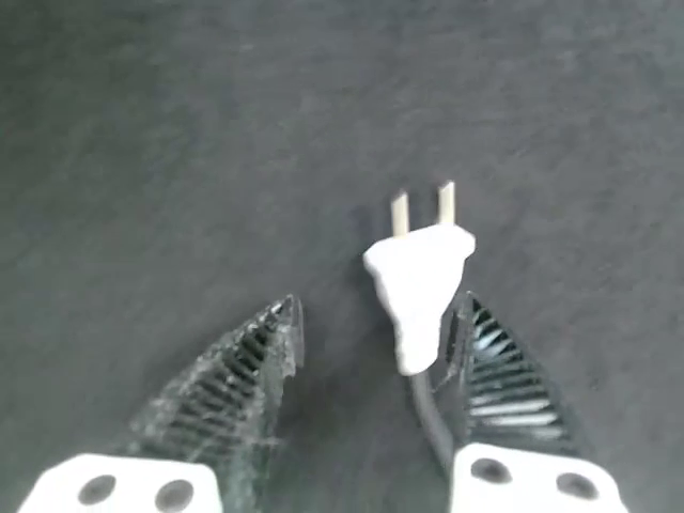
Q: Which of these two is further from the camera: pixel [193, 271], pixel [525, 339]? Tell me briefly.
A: Of pixel [193, 271] and pixel [525, 339], the one sitting further away is pixel [525, 339].
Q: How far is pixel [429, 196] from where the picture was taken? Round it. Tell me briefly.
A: The distance between the lens and pixel [429, 196] is 13 centimeters.
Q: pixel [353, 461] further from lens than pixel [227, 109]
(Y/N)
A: Y
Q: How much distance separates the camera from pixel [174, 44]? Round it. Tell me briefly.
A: The range from the camera to pixel [174, 44] is 11 centimeters.
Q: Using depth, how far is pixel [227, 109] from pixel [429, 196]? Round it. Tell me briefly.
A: The segment joining pixel [227, 109] and pixel [429, 196] has a length of 6 centimeters.
